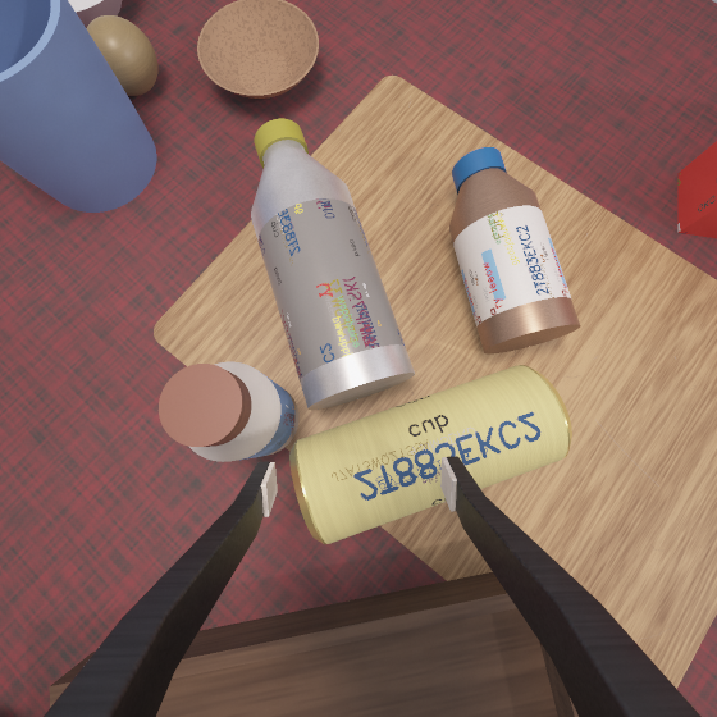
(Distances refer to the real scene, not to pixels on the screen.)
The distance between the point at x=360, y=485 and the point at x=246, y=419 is 62 mm.
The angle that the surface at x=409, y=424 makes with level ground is 37 degrees.
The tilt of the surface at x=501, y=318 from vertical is 40 degrees.
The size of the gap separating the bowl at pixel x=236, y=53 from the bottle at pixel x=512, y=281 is 118 mm.
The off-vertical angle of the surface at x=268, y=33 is 48 degrees.
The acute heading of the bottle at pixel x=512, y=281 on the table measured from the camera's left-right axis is 78 degrees.
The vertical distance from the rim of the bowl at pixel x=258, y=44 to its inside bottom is 21 mm.
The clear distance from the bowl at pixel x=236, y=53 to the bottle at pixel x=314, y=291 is 40 mm.
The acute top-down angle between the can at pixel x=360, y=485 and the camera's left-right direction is 19 degrees.
